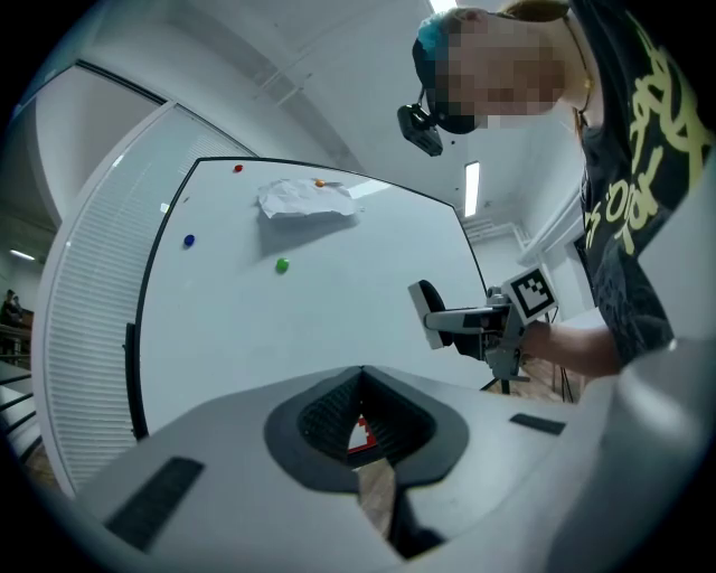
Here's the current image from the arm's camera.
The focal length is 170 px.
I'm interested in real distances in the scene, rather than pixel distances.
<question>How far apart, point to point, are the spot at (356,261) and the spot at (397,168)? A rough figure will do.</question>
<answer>~88 inches.</answer>
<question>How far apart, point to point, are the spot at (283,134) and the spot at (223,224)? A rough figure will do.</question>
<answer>~59 inches.</answer>
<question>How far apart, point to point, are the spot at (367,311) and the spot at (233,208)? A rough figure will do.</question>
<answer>~18 inches.</answer>
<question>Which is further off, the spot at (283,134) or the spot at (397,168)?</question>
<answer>The spot at (397,168).</answer>
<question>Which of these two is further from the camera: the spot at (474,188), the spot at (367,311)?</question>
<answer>The spot at (474,188).</answer>
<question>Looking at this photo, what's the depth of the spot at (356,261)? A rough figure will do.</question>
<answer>~18 inches.</answer>
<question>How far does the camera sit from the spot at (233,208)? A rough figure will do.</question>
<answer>~15 inches.</answer>
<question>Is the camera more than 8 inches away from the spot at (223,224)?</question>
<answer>Yes.</answer>
